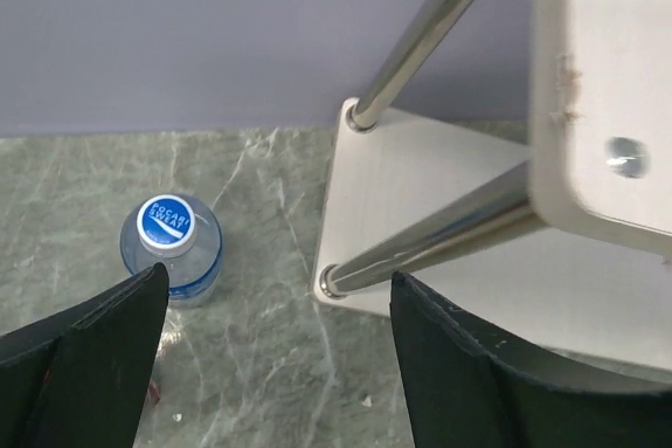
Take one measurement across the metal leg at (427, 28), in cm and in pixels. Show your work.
Actual span ≈ 2.3 cm
Endpoints: (415, 18), (441, 39)
Span in pixels = √((441 − 415)² + (39 − 18)²) = 33 px
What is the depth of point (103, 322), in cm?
10.1
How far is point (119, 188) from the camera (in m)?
0.440
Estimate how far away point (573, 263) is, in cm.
45.0
